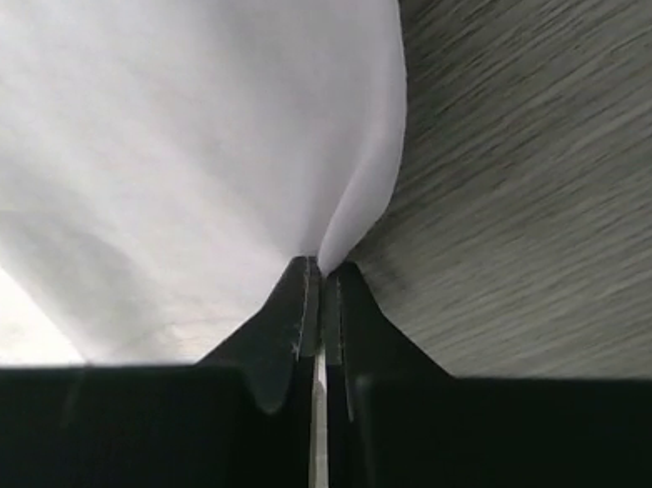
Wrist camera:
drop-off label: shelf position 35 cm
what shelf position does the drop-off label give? 35 cm
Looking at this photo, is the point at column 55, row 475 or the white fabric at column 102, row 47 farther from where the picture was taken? The white fabric at column 102, row 47
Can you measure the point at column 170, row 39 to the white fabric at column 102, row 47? About 1.6 centimetres
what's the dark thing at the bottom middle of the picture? a two-fingered gripper
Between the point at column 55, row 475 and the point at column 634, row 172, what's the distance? About 12.0 centimetres
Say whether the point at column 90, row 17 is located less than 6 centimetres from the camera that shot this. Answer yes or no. No
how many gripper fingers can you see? there are two gripper fingers.
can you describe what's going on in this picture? a dark two-fingered gripper is pinching the edge of a thin white piece of fabric. the fabric fills the upper left, and a grey surface with a wood-like grain shows on the right.
